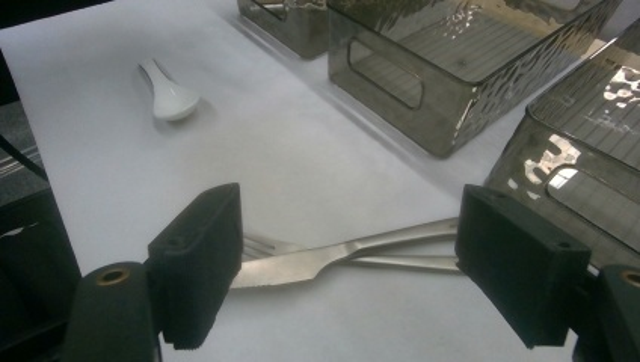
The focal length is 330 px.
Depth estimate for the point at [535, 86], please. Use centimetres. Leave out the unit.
30.7
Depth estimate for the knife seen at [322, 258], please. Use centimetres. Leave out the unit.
20.8
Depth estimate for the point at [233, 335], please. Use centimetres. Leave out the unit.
19.4
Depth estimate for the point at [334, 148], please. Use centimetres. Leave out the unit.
28.3
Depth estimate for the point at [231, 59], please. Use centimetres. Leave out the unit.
36.5
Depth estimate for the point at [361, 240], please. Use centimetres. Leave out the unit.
21.8
